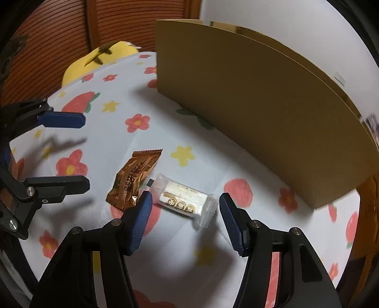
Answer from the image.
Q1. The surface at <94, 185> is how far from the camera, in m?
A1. About 0.13 metres.

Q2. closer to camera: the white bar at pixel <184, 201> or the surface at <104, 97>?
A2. The white bar at pixel <184, 201>.

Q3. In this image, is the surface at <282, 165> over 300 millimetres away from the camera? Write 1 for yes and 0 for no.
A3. 0

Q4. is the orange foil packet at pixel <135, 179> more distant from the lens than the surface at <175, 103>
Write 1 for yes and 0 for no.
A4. 0

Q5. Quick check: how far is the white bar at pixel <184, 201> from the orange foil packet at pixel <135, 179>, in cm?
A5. About 5 centimetres.

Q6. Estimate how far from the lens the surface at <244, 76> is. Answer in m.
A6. About 0.11 metres.

